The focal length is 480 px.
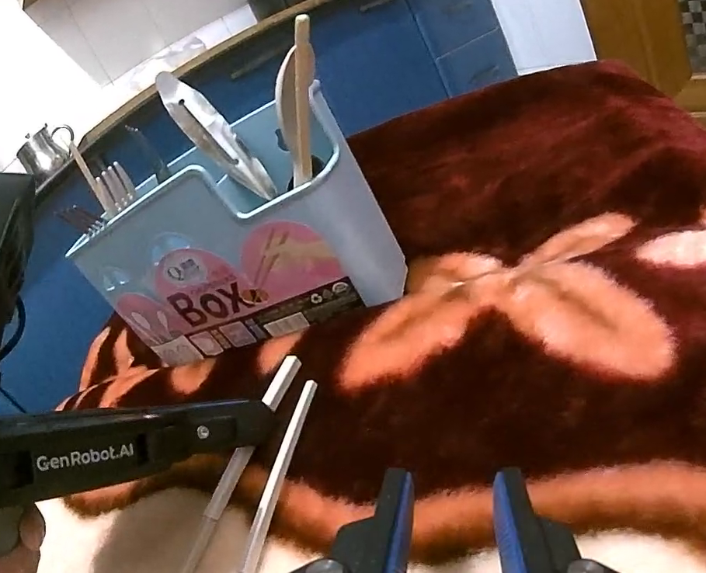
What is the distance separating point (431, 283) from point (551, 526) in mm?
187

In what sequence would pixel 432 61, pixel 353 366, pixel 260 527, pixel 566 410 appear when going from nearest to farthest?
1. pixel 566 410
2. pixel 260 527
3. pixel 353 366
4. pixel 432 61

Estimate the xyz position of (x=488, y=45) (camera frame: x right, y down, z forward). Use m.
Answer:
(0.384, -0.779, 1.331)

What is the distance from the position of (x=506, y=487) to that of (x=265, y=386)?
0.158 meters

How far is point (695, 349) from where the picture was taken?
12.8 centimetres

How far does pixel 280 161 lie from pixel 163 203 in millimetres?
76

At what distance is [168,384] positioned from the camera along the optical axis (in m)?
0.293

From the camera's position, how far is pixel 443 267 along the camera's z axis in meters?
0.271

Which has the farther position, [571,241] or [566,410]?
[571,241]

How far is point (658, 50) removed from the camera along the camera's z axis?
3.068 ft

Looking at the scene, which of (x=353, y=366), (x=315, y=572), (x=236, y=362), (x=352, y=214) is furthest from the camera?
(x=236, y=362)

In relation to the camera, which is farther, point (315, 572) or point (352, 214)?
point (352, 214)

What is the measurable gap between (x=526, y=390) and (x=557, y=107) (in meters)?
0.272

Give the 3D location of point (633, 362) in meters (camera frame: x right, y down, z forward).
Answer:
(0.094, 0.024, 0.139)

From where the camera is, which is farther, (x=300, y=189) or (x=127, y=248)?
(x=127, y=248)

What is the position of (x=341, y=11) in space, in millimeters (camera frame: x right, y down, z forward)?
(-58, -643, 983)

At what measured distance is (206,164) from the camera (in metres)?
0.280

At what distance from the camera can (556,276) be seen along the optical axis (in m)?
0.190

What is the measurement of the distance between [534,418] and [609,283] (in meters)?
0.069

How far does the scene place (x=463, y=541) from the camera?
12.3 centimetres

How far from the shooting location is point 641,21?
0.910 metres

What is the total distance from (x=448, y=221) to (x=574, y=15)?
1343 mm

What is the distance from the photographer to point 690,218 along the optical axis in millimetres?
193
